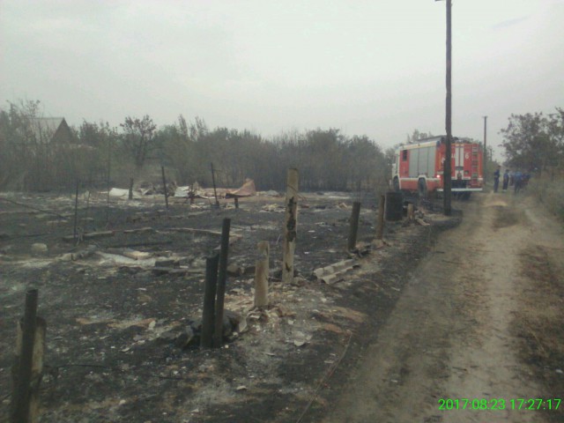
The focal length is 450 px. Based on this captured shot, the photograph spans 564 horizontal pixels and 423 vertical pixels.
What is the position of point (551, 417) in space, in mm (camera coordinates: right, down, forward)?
(2135, 1632, 3602)

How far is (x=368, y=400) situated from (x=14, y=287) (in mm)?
5767

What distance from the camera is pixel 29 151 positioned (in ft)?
80.7

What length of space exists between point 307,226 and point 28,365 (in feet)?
39.6

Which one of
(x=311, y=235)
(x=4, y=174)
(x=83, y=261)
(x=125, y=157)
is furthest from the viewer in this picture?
(x=125, y=157)

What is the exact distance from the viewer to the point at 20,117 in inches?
1021

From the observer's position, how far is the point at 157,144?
121 feet

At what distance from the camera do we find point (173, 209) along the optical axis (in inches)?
768

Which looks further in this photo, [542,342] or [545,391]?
[542,342]

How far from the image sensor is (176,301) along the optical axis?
6.25 m

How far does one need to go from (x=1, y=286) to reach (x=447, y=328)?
6545mm

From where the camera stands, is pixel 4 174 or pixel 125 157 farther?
pixel 125 157

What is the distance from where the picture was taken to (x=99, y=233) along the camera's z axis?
36.7 feet

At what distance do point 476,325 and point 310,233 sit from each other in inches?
287

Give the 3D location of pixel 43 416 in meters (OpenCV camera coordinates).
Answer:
(-1.77, 1.52, 3.37)

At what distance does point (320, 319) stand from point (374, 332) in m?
0.68

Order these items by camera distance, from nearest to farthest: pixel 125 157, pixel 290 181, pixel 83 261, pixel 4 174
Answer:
pixel 290 181 < pixel 83 261 < pixel 4 174 < pixel 125 157

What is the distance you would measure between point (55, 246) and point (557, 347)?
9.59 meters

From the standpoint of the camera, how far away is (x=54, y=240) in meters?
10.7

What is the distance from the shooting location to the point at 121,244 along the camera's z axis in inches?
414

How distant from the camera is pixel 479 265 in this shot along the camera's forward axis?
9.37 meters

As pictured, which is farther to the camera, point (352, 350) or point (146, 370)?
point (352, 350)

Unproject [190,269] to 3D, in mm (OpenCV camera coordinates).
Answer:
(-1591, 1007, 7922)
